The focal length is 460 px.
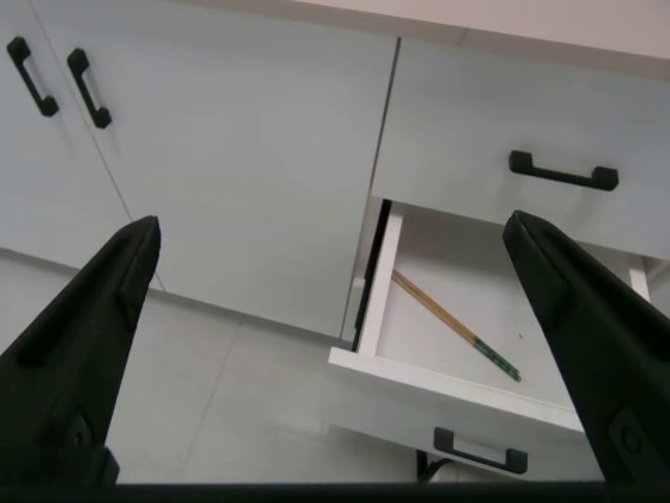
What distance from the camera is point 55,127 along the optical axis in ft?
1.95

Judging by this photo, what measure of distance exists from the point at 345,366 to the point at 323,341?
23.02 inches

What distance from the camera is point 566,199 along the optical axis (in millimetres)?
499

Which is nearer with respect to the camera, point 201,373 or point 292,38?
point 292,38

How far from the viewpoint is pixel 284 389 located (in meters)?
0.95

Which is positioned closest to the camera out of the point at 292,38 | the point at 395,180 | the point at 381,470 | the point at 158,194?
the point at 292,38

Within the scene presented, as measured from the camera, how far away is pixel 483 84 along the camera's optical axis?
41.3 centimetres

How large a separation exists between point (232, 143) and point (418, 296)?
34.7 cm

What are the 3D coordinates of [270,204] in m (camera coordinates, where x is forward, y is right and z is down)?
(0.616, -0.090, -0.064)

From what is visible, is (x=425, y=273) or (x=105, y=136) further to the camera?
(x=425, y=273)

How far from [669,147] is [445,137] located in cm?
19.5

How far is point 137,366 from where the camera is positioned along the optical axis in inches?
37.21

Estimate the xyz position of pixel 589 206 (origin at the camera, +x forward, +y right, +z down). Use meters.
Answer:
(0.500, 0.270, -0.048)

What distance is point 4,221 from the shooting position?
855 millimetres

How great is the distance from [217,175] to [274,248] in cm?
15.4

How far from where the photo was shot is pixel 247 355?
984mm

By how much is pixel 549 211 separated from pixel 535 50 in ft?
0.68

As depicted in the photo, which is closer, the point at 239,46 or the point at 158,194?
the point at 239,46

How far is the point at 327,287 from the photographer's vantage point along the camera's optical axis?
2.485ft

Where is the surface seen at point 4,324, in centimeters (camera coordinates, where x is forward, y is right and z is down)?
(97.1, -75.2, 16.7)

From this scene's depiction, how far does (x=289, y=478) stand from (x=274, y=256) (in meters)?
0.44

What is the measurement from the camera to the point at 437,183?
51.9 cm

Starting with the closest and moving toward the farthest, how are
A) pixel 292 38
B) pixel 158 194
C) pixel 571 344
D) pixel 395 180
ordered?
pixel 571 344
pixel 292 38
pixel 395 180
pixel 158 194
